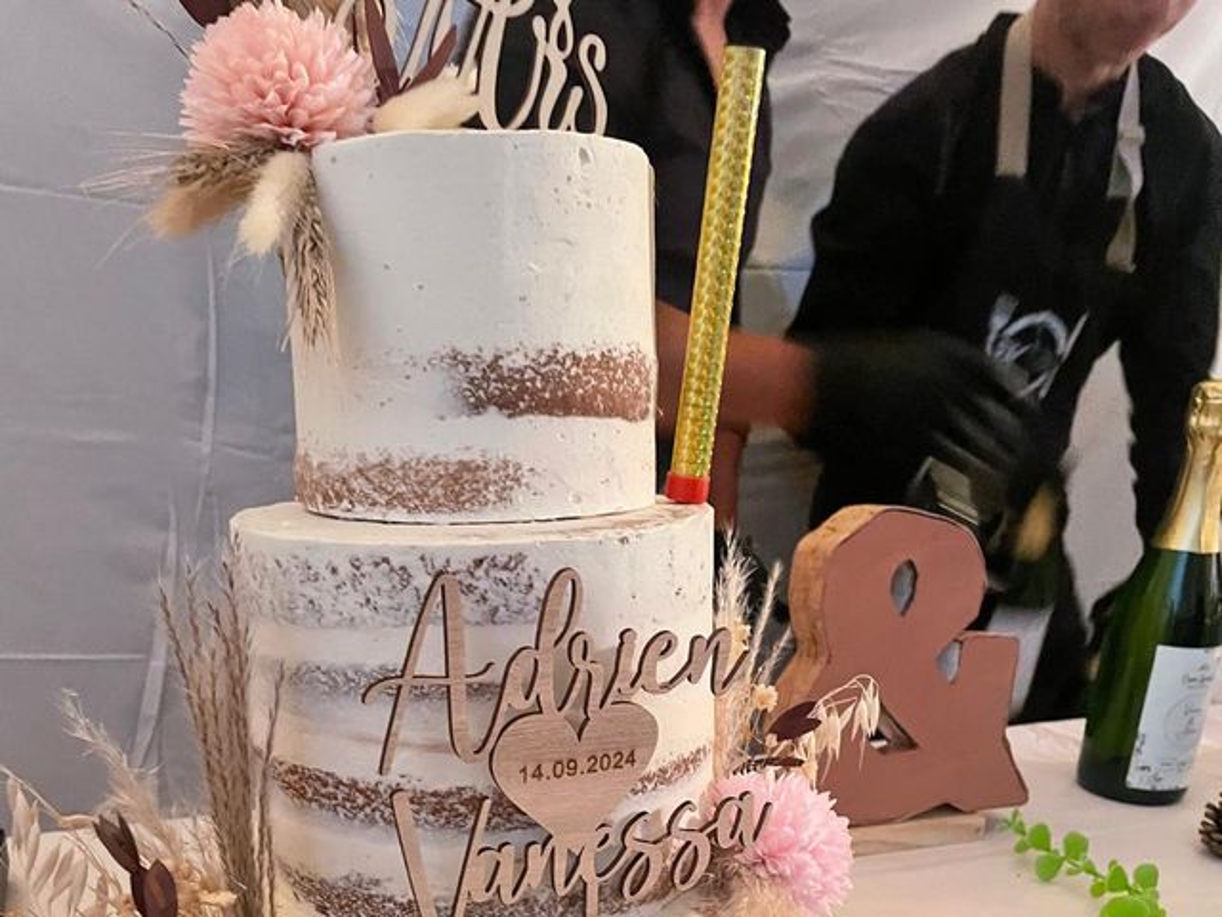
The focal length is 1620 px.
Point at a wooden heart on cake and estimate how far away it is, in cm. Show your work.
Position in the image: (573, 765)
Opposite edges: (501, 788), (655, 740)
Apparent size = √((655 − 501)² + (788 − 740)²) = 161 px
Actual size ≈ 5.7 cm
Depth = focal length × actual size / apparent size = 1620 × 5.7 / 161 = 57.4 cm
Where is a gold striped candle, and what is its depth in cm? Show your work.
Position in the image: (716, 272)
Opposite edges: (686, 501), (747, 50)
Apparent size = √((747 − 686)² + (501 − 50)²) = 455 px
Actual size ≈ 17.8 cm
Depth = focal length × actual size / apparent size = 1620 × 17.8 / 455 = 63.4 cm
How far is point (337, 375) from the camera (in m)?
0.599
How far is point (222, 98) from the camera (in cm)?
57.8
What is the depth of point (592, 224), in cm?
60.0
